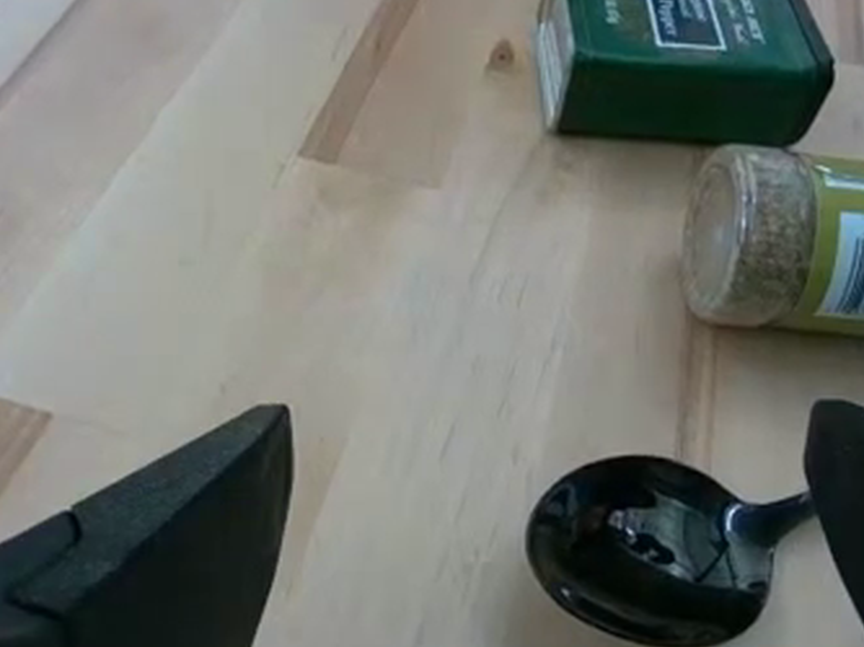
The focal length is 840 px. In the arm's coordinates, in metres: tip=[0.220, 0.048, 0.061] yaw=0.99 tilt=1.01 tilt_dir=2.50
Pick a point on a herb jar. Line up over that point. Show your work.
Herb jar: at (839, 244)
Spot straight below the gripper: (491, 616)
Gap right in the image: about 0.077 m
Gap up in the image: about 0.073 m
Image right, in the arm's axes = (cos(yaw), sin(yaw)) = (cos(0.99), sin(0.99)) = (0.549, 0.836)
Image up, in the arm's axes = (-sin(yaw), cos(yaw)) = (-0.836, 0.549)
Move = gap right * image right + gap up * image up = 0.077 * (0.549, 0.836) + 0.073 * (-0.836, 0.549) = (-0.019, 0.104) m
New position = tip + move = (0.220, 0.048) + (-0.019, 0.104) = (0.201, 0.152) m
Distance to move = sqrt((-0.019)^2 + 0.104^2) = 0.106 m
Lined up before moving (within 0.02 m)? 0.106 >= 0.02, so no
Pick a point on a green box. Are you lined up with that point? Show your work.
Green box: at (684, 53)
Spot straight below the gripper: (491, 616)
Gap right in the image: about 0.054 m
Gap up in the image: about 0.150 m
Image right, in the arm's axes = (cos(yaw), sin(yaw)) = (cos(0.99), sin(0.99)) = (0.549, 0.836)
Image up, in the arm's axes = (-sin(yaw), cos(yaw)) = (-0.836, 0.549)
Move = gap right * image right + gap up * image up = 0.054 * (0.549, 0.836) + 0.150 * (-0.836, 0.549) = (-0.096, 0.127) m
New position = tip + move = (0.220, 0.048) + (-0.096, 0.127) = (0.124, 0.175) m
Distance to move = sqrt((-0.096)^2 + 0.127^2) = 0.159 m
Lined up (within 0.02 m)? 0.159 >= 0.02, so no
